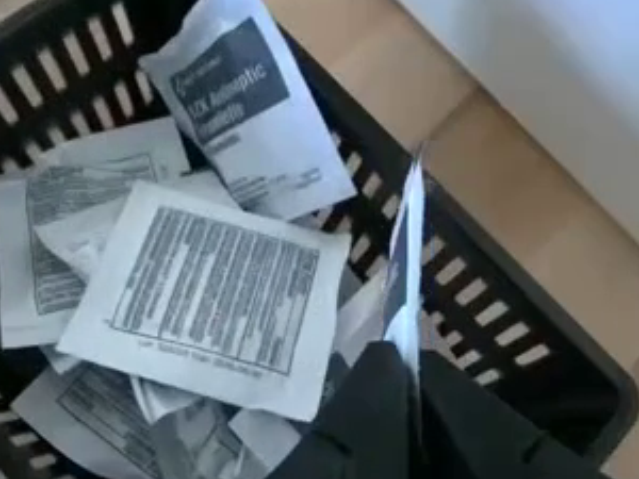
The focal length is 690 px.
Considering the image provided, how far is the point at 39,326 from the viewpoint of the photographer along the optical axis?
0.155 m

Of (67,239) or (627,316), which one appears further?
(627,316)

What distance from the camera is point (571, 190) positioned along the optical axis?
8.56 inches

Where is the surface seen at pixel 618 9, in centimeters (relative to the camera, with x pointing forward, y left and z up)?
(15.7, -6.9, 5.3)

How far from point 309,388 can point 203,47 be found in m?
0.084

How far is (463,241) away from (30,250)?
10.0 cm

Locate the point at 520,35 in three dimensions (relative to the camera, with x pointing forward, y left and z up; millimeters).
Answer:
(190, -56, 57)

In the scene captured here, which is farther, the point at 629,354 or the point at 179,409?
the point at 629,354

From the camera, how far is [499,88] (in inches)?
8.47

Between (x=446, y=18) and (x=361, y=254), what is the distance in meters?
0.085

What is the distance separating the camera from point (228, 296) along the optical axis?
6.13 inches

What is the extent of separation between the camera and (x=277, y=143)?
165mm

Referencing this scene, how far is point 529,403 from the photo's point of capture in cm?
16.4

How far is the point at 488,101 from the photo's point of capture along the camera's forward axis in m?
0.223

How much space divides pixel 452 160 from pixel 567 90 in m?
0.041

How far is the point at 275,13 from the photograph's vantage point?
0.730ft

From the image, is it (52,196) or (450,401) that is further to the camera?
(52,196)

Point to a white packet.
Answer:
[405,262]
